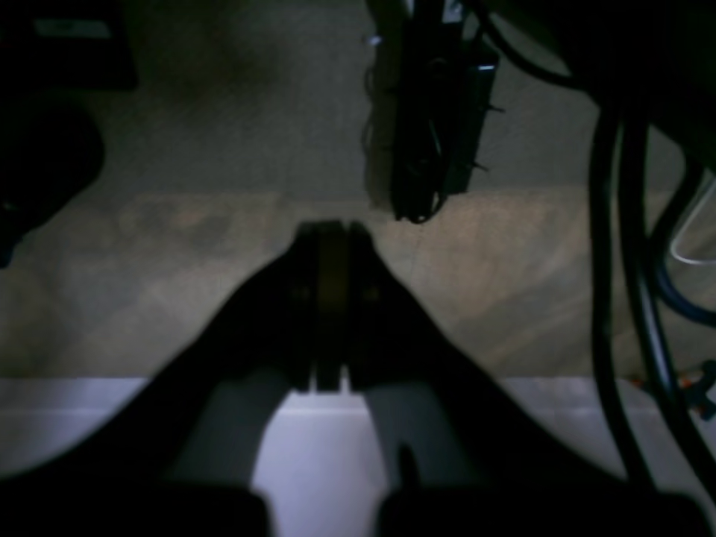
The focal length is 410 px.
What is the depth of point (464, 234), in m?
0.688
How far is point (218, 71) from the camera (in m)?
0.509
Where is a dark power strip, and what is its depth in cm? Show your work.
Position in the image: (434, 111)
Opposite edges: (396, 107), (485, 116)
Size in pixels = sqrt((485 - 396)^2 + (116 - 107)^2) = 89 px
Actual size ≈ 10.7 cm
Depth = focal length * actual size / size in pixels = 410 * 10.7 / 89 = 49.3 cm
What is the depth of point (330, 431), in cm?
93.3
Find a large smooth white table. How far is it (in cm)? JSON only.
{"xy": [24, 439], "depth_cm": 90.9}
